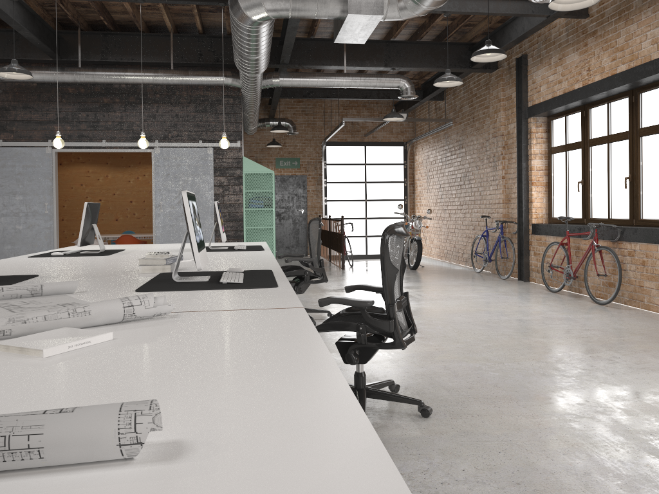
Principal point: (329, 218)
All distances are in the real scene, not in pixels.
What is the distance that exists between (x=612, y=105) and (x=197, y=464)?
25.2ft

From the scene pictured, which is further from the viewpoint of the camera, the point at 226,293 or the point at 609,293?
the point at 609,293

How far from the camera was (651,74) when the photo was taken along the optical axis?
615cm

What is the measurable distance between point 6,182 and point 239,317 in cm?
855

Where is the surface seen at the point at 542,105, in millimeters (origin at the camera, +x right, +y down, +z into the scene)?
(3153, -1666, 8450)

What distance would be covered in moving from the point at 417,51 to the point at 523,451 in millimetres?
8109

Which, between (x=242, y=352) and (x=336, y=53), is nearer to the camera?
(x=242, y=352)

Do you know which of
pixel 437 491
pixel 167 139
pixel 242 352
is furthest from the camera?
pixel 167 139

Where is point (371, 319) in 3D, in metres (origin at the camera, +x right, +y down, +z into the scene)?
(0.22, 0.53, 2.96)

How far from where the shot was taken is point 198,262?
2.91m

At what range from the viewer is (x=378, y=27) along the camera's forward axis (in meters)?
9.58

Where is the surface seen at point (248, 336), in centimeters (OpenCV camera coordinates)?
(-24, 36, 171)

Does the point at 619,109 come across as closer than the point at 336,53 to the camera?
Yes

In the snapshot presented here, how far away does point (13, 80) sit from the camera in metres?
8.54

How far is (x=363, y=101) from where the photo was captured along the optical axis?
15.0 metres

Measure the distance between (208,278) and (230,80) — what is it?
638 centimetres

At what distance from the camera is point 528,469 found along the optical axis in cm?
250

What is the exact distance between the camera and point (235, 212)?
9.56m

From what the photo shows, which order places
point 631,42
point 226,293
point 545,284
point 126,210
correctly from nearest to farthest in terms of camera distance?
point 226,293 → point 631,42 → point 545,284 → point 126,210

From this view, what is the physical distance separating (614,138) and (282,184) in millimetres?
8853

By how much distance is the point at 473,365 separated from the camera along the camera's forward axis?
4174mm

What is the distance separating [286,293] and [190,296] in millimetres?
429

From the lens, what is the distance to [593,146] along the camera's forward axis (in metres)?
7.68
